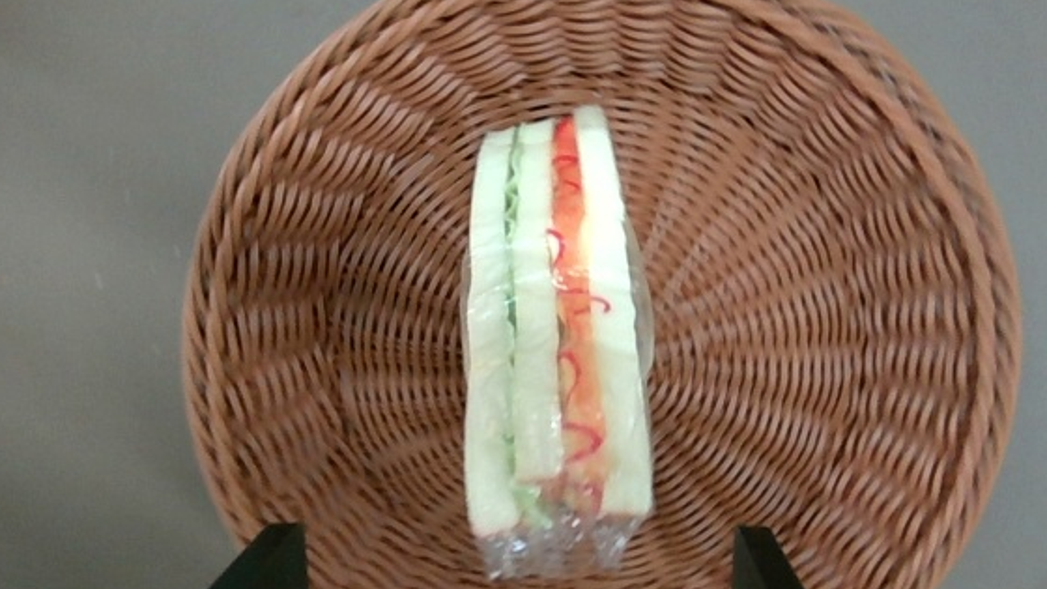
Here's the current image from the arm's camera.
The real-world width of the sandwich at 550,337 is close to 5.6 centimetres.
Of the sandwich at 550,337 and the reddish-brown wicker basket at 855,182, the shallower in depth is the sandwich.
